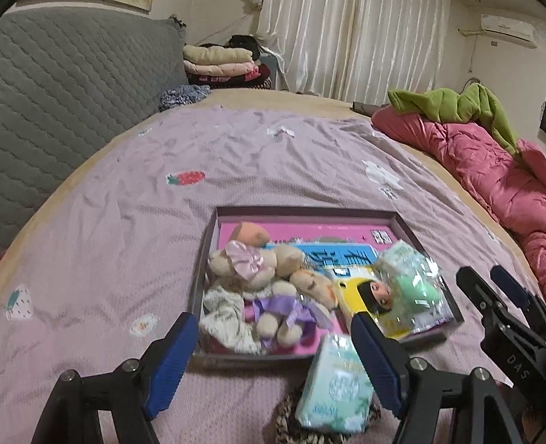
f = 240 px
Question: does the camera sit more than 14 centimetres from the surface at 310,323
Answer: Yes.

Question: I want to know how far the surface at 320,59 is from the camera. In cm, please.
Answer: 218 centimetres.

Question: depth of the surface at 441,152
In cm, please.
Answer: 77 centimetres.

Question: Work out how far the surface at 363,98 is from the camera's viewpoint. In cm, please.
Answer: 244 centimetres.

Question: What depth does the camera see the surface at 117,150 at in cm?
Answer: 54 centimetres.

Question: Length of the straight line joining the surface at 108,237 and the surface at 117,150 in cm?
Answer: 37 centimetres.

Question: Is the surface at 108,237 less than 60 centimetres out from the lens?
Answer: Yes.

